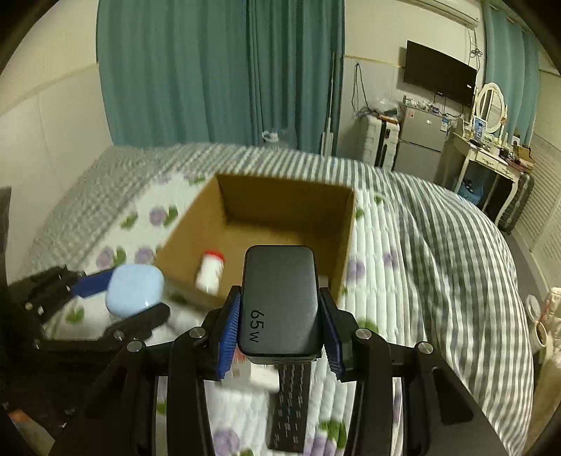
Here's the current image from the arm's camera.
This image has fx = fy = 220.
Q: distance between the red cap at (x=216, y=254) and the black remote at (x=289, y=407)?
241 mm
From where the camera sits, does the red cap at (x=216, y=254) lie nearer than the black charger block at (x=280, y=301)?
no
Let me know the depth of the earbud case at (x=135, y=289).
122 mm
Can you estimate how far the white block at (x=263, y=377) is from the earbud case at (x=135, y=289)?
168 mm
